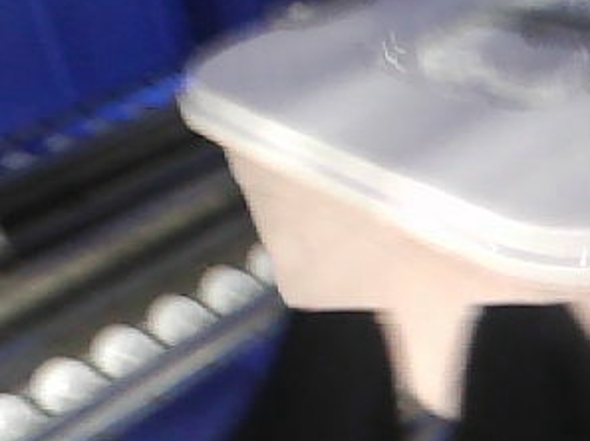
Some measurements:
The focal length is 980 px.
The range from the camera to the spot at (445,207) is 35.1 cm.
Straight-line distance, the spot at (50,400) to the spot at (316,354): 50.7 cm.
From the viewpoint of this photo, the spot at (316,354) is 10.0 cm away.
